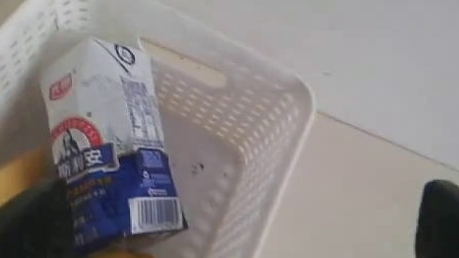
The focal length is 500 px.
- Does the milk carton at (109, 157) lie closer than 5.4 centimetres to the tips of the claw? (yes/no)
- no
